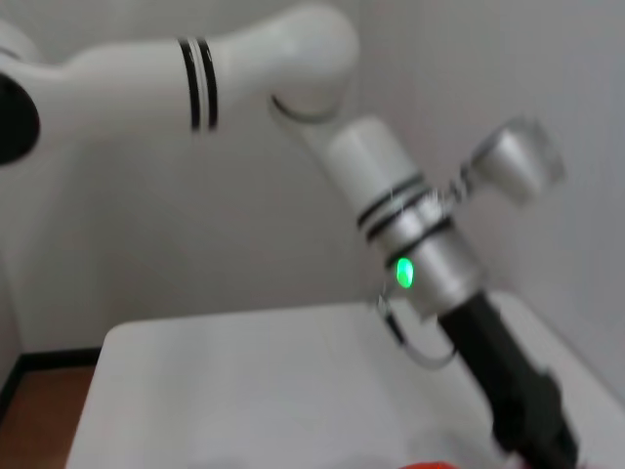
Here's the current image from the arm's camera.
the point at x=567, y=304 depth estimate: 75 centimetres
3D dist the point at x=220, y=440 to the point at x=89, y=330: 126 centimetres
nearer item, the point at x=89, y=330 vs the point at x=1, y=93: the point at x=1, y=93
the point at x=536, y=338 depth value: 81 centimetres
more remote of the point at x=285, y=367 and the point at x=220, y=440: the point at x=285, y=367
